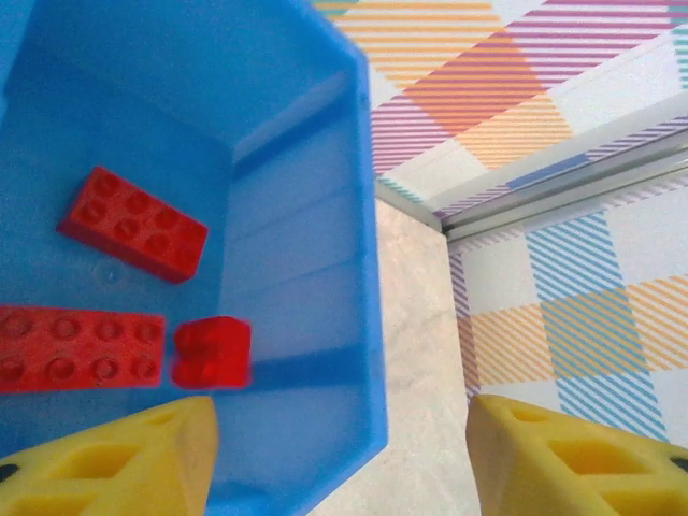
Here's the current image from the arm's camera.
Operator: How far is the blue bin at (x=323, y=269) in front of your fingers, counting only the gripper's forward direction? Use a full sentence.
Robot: Only counting the approach direction, the blue bin at (x=323, y=269) is forward of the fingertip plane by 4.4 in.
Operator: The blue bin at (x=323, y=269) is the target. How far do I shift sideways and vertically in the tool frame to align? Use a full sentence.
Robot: To line the gripper up with the blue bin at (x=323, y=269) in its own frame, it should move 0.3 in to the left and 0.8 in down.
